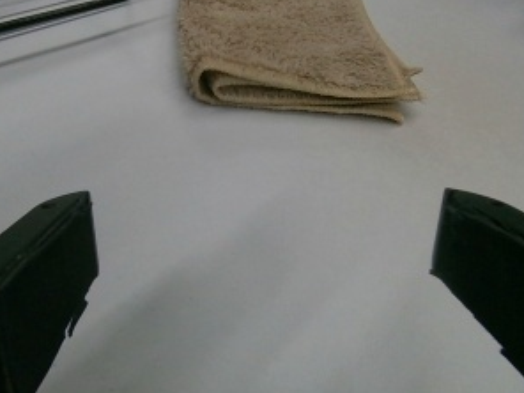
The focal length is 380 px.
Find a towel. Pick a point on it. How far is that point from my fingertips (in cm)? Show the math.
Where the fingertips would meet: at (260, 206), depth: about 11.2 cm
Towel: at (292, 43), depth: about 21.3 cm
Forward = object depth - fingertip depth = 21.3 - 11.2 = 10.1 cm
Right of the fingertips: about 2.8 cm
Down from the fingertips: about -8.5 cm
Total distance = sqrt(forward^2 + right^2 + down^2) = sqrt(10.1^2 + 2.8^2 + (-8.5)^2) = 13.5 cm
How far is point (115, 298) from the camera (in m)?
0.13
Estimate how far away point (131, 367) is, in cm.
11.7
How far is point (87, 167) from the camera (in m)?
0.16
